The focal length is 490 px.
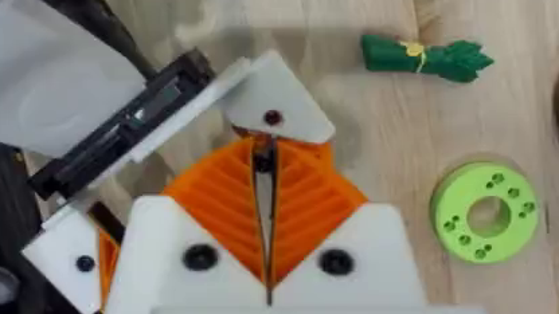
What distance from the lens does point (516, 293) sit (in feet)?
1.55

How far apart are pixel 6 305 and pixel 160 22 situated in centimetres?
131.8

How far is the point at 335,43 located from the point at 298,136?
19.1 centimetres

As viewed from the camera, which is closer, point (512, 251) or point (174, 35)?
point (174, 35)

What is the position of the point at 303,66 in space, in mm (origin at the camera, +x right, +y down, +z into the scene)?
(20, -78, 418)

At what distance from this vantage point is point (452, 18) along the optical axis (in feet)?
1.36

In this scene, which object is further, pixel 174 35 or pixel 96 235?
pixel 174 35

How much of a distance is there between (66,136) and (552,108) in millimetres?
398

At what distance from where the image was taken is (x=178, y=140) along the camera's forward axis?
1.409 feet

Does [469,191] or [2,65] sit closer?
[2,65]

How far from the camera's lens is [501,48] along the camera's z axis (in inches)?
16.58

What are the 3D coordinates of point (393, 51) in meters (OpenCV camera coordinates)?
(0.091, -0.085, 0.395)

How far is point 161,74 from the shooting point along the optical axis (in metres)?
0.22

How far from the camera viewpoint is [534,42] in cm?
42.1

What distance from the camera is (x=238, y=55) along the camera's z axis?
1.359 feet

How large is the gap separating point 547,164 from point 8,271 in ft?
4.63

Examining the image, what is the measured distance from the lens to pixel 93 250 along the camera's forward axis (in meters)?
0.26
